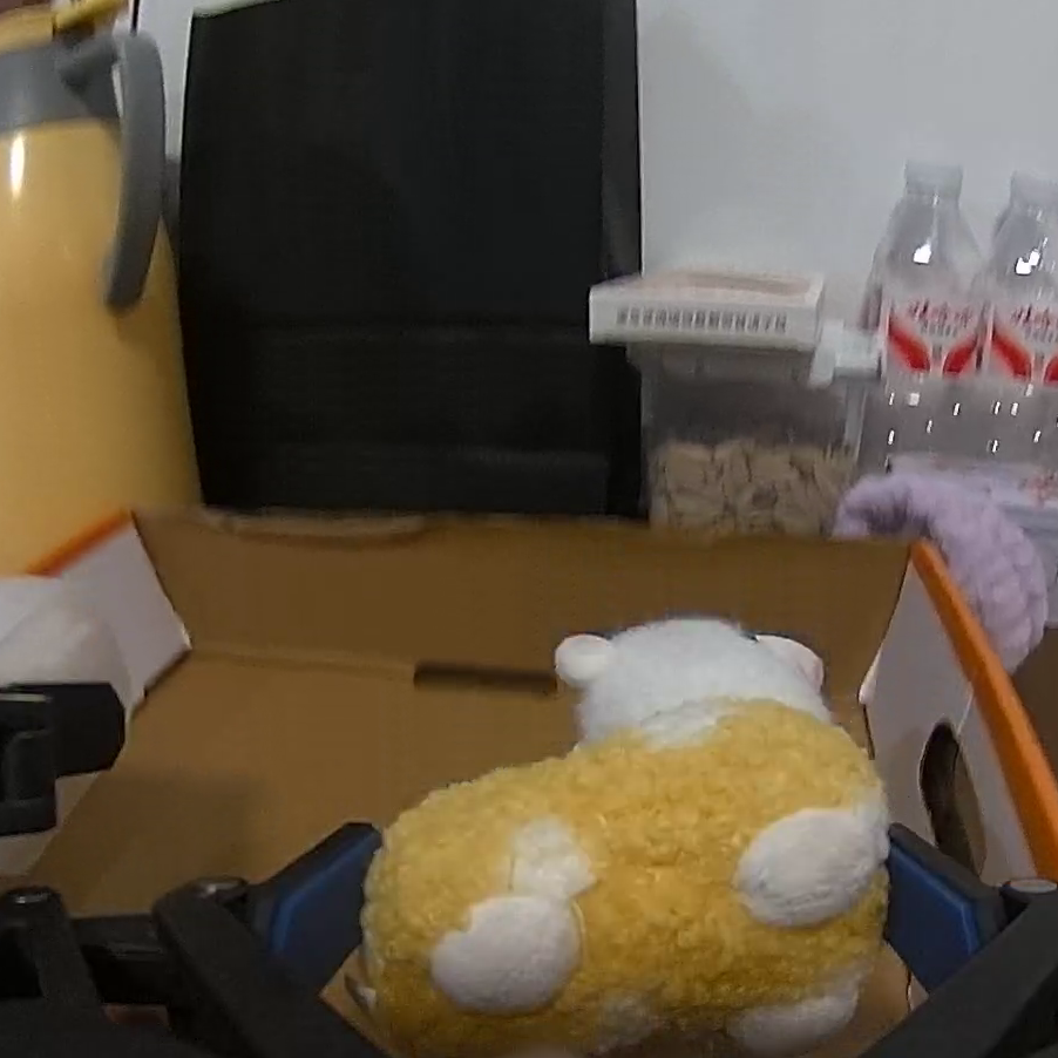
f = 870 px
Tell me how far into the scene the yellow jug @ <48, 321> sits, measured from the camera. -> 0.293m
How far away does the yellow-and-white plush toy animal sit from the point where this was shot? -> 0.115m
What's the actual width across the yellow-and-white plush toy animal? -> 0.071m
